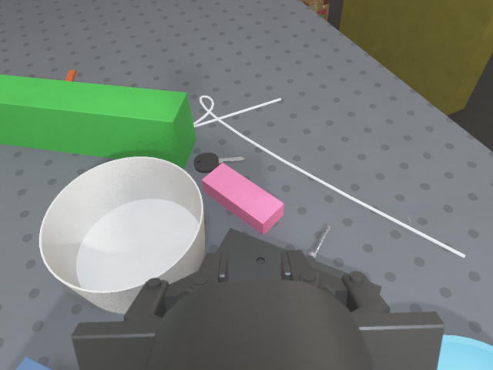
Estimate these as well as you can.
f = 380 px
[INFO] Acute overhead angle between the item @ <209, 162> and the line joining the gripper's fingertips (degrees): 3
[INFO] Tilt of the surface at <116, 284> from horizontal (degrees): 0
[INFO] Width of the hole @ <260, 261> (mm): 7
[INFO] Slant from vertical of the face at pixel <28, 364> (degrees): 90
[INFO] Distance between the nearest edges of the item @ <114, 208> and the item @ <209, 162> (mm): 46
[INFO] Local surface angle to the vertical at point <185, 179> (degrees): 5
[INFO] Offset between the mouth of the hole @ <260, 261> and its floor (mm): 3
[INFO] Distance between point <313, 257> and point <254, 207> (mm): 70
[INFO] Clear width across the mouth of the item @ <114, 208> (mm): 130
